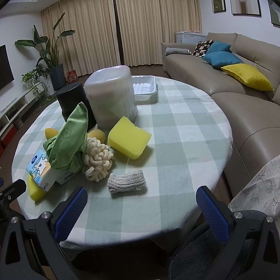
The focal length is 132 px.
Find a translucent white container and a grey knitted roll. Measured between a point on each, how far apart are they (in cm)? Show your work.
Translucent white container: pixel (111, 96), depth ≈ 23.2 cm
Grey knitted roll: pixel (127, 179), depth ≈ 18.0 cm
Offset across the image ≈ 14.6 cm
Depth offset = 23.2 − 18.0 = 5.2 cm
Total distance = √(offset across the image² + depth offset²) = √(14.6² + 5.2²) = 15.5 cm
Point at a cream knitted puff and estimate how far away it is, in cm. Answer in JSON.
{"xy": [96, 159], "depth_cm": 18.1}
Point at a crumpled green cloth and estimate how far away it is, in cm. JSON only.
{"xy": [70, 140], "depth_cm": 15.5}
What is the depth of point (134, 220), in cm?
15.8
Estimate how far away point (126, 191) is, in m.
0.190
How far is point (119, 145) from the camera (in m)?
0.209
